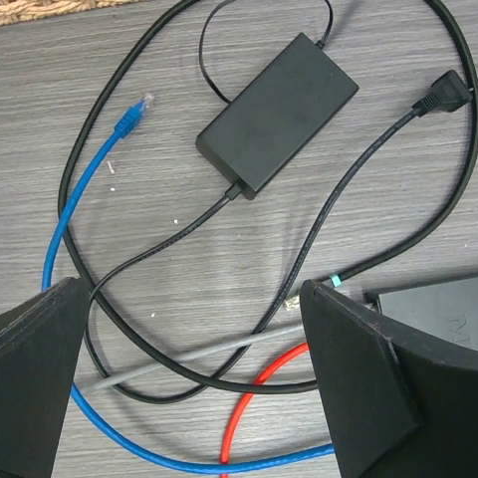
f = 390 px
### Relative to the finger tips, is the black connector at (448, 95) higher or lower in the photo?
Higher

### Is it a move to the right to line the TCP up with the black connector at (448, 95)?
Yes

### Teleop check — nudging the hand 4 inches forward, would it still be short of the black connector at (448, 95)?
Yes

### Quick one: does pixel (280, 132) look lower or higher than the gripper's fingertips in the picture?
Higher

